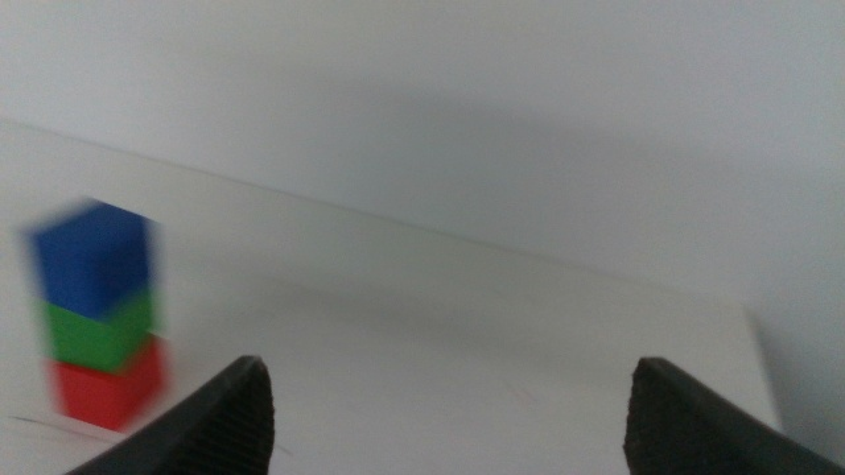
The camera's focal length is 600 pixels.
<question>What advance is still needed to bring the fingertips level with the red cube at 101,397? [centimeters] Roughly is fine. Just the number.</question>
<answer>23</answer>
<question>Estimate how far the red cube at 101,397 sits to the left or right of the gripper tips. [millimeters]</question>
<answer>left: 219</answer>
